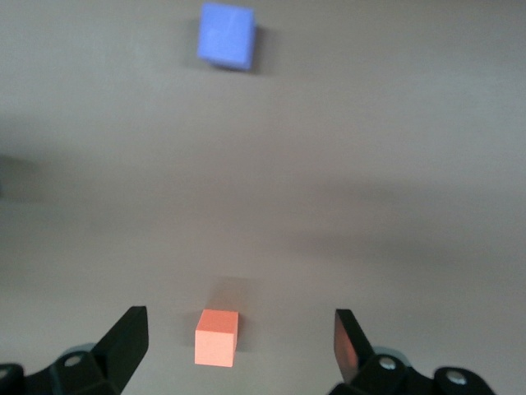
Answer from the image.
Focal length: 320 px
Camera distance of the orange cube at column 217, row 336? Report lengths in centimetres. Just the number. 49.6
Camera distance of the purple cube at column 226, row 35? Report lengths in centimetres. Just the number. 37.9
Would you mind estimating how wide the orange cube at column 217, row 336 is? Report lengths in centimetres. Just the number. 6.6
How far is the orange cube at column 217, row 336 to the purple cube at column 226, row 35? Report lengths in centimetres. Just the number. 42.9
